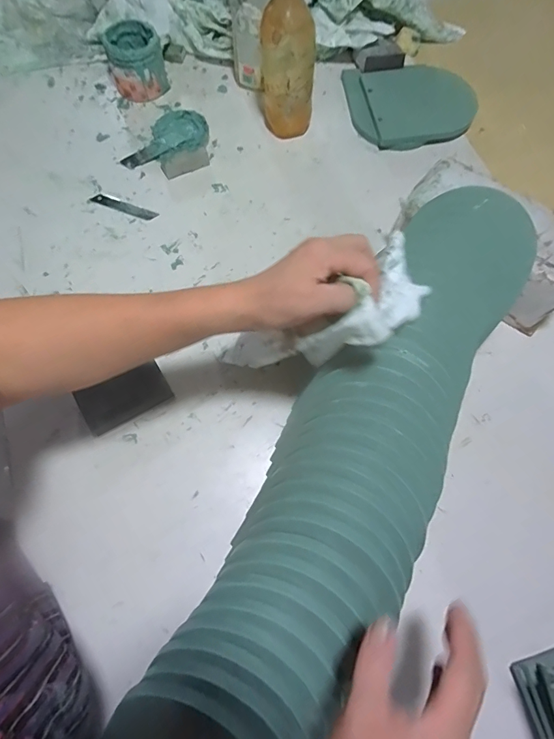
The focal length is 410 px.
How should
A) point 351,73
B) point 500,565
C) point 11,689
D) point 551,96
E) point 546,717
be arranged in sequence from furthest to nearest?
point 551,96 > point 351,73 > point 500,565 > point 546,717 > point 11,689

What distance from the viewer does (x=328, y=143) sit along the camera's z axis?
0.651 metres

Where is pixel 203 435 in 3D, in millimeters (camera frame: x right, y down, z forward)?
(-88, 79, 484)

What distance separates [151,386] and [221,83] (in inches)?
21.69

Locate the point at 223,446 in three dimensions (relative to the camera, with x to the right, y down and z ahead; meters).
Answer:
(-0.063, 0.091, 0.480)

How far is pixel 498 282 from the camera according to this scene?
1.430ft

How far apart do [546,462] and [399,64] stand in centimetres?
65.9

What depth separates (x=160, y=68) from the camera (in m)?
0.637

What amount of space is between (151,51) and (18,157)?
0.259 m

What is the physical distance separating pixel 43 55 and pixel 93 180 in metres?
0.277

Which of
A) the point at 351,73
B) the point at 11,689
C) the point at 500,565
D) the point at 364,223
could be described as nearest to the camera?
the point at 11,689

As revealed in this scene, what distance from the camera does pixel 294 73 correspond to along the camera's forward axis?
1.820ft

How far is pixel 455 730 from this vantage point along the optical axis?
0.238 metres

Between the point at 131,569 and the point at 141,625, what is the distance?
2.14 inches

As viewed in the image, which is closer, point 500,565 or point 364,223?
point 500,565

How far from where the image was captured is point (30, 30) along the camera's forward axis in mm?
711

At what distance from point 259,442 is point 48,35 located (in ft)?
2.646

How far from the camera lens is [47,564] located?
1.401 feet

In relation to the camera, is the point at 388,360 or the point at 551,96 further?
the point at 551,96

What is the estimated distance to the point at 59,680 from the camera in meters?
0.261

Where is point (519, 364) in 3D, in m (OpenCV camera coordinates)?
(0.313, -0.006, 0.524)

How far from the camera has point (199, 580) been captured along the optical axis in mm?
425
